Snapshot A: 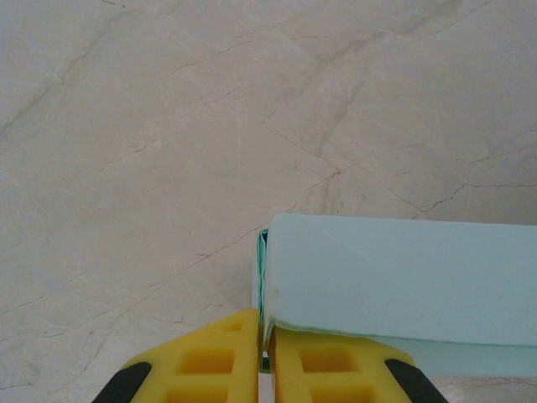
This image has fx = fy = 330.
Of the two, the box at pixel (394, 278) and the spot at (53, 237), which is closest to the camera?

The box at pixel (394, 278).

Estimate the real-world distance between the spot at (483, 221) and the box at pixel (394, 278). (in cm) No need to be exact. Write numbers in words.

Sixteen centimetres.

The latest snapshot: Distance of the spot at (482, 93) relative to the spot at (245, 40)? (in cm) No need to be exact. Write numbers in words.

Seventeen centimetres.

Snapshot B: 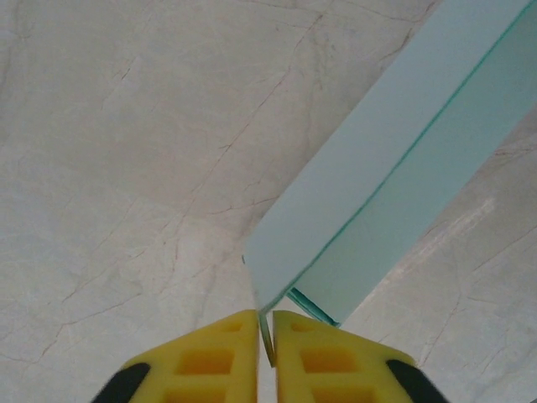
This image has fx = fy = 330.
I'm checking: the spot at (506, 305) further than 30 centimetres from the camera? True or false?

False.

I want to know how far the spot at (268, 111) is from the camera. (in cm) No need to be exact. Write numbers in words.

Twenty-one centimetres.

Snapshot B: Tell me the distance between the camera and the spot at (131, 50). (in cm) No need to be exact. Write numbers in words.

Twenty-one centimetres.

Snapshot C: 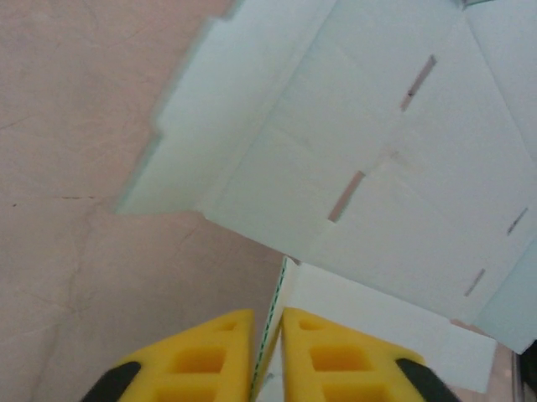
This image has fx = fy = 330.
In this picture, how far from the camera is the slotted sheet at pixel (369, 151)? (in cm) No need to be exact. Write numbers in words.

Eleven centimetres.

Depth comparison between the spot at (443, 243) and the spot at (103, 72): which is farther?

The spot at (103, 72).

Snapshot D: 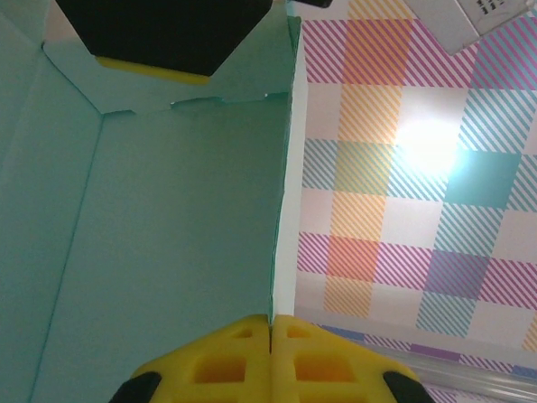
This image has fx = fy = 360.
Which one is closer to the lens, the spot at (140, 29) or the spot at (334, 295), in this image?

The spot at (140, 29).

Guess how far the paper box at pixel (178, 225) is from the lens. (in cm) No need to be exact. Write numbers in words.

Sixteen centimetres.

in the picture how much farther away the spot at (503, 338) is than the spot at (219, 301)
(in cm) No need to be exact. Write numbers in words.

Forty-nine centimetres.

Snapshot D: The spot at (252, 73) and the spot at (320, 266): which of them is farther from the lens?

The spot at (320, 266).

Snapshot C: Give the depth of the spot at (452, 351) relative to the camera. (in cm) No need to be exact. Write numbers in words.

Nineteen centimetres.

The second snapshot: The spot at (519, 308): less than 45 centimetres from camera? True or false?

True.

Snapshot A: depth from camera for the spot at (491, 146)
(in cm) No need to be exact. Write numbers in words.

Twenty-two centimetres.

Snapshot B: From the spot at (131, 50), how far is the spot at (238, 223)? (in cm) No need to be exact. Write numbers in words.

Thirteen centimetres.

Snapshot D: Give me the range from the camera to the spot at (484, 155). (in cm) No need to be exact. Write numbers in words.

Fifty-two centimetres.

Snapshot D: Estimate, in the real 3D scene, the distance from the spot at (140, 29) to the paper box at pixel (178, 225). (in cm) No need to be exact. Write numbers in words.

Nine centimetres.

